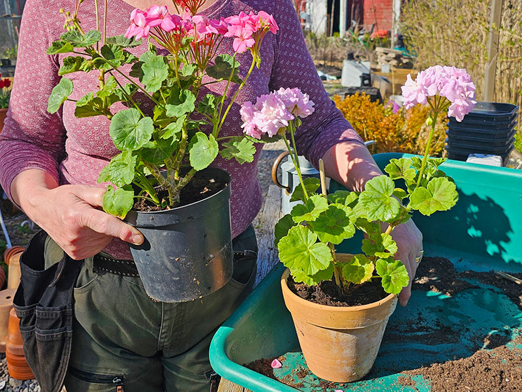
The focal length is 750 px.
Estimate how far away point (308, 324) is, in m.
1.010
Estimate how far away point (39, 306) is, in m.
1.158
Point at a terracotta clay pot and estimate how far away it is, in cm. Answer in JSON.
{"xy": [338, 334], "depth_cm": 99.5}
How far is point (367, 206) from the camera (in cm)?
97.7
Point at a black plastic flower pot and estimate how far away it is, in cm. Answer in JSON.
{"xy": [186, 245], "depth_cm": 97.8}
